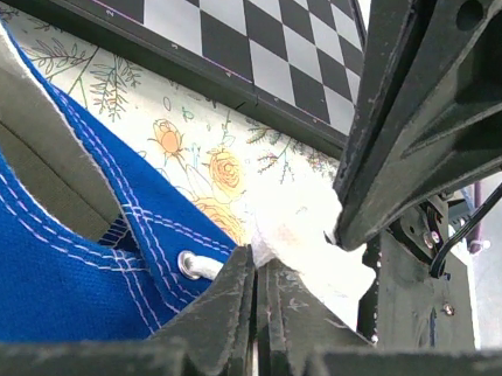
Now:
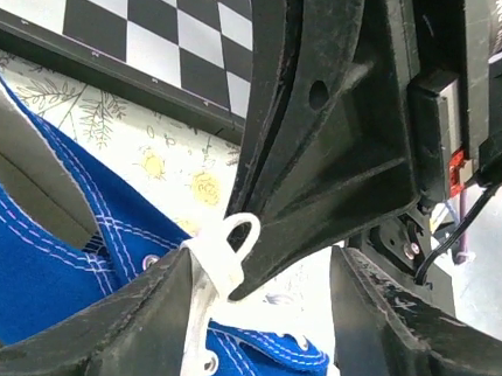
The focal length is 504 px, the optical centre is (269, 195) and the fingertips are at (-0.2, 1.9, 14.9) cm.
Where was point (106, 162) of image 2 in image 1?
[124, 139]
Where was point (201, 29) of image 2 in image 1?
out of view
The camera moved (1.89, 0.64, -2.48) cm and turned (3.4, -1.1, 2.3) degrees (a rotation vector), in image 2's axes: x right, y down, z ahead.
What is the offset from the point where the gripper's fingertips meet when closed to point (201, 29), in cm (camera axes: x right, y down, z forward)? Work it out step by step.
Same point in image 1: out of view, so can't triangulate
Depth by eye: about 33.8 cm
Right of the camera = (x - centre x) * depth / focal length = (201 - 269) * 33.8 / 504 = -4.6 cm
Down from the camera = (y - centre y) * depth / focal length = (29 - 195) * 33.8 / 504 = -11.1 cm
Offset = (right, down, depth) - fingertips = (-4.6, -11.1, 33.8) - (-0.2, 1.9, 14.9) = (-4.4, -13.0, 18.9) cm
Between the fingers? no
